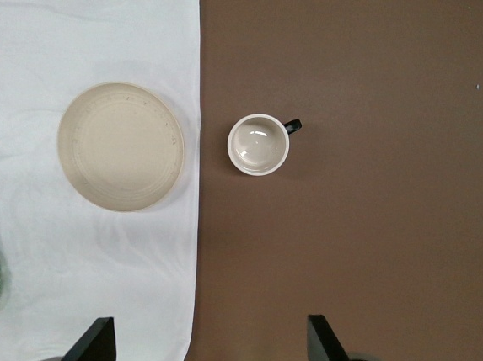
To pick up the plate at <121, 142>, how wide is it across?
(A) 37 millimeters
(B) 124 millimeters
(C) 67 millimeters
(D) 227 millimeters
(D) 227 millimeters
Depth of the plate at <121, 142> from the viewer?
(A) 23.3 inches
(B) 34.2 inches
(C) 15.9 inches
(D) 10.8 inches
(A) 23.3 inches
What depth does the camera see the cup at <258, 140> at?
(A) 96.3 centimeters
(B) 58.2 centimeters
(B) 58.2 centimeters
